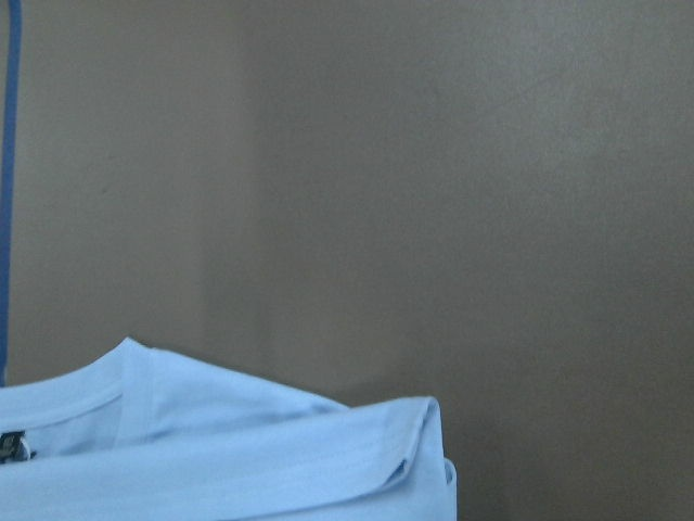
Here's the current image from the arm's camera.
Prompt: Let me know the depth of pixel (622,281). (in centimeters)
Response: 21.4

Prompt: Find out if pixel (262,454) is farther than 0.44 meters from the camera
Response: no

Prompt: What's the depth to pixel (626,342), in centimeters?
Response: 21.0

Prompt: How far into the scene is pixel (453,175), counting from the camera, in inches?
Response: 9.5

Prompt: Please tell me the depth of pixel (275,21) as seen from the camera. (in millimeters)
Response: 284

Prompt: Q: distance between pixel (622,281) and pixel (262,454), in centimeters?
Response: 18.1

